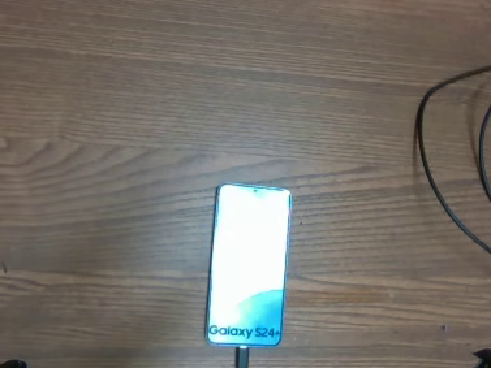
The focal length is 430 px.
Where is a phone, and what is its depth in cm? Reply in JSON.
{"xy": [250, 249], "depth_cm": 41.9}
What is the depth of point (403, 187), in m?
0.464
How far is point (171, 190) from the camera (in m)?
0.415
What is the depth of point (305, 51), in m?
0.453
